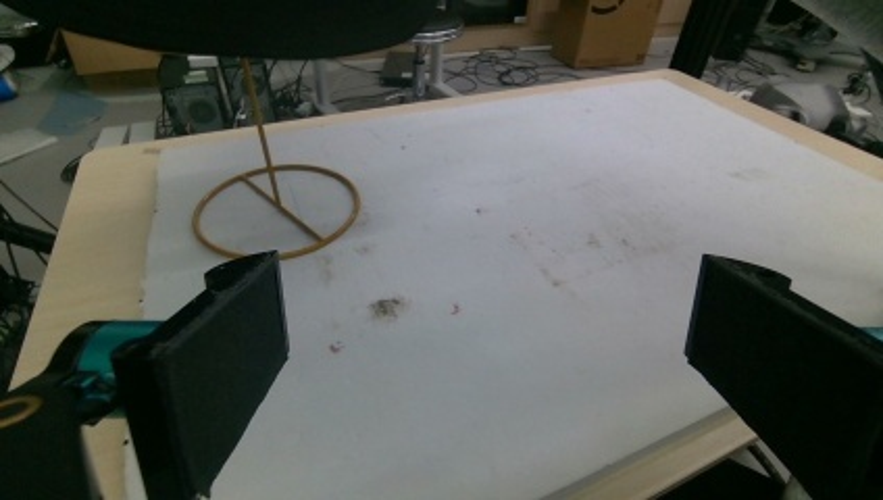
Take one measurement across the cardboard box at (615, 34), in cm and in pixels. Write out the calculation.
True size ≈ 57.6 cm
Edge pixels: (552, 34), (652, 34)
Size in the image = 652 - 552 = 100 px
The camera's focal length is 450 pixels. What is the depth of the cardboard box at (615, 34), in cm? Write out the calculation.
Depth = focal length * true size / size in the image = 450 * 57.6 / 100 = 259.2 cm
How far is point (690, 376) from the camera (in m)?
0.33
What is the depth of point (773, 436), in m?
0.07
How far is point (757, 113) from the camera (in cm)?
69.3
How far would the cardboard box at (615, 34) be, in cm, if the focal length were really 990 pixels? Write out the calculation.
Depth = focal length * true size / size in the image = 990 * 57.6 / 100 = 570.2 cm
